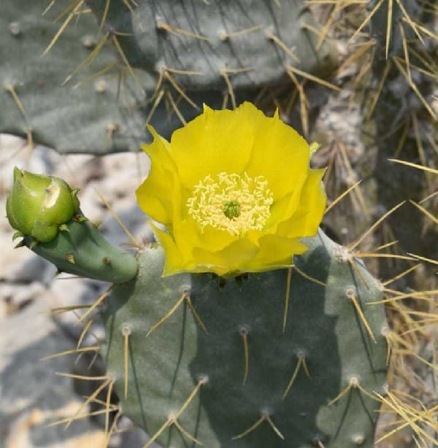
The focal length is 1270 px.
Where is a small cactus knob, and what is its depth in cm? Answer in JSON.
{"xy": [39, 205], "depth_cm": 50.0}
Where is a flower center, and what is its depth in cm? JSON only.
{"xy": [231, 203], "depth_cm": 53.1}
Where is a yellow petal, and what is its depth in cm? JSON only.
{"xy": [160, 183], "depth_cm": 50.9}
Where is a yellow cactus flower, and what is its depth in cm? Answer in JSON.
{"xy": [231, 193], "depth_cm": 53.6}
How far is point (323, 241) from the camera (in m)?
0.559
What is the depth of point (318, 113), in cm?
72.4
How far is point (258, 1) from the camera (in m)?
0.659
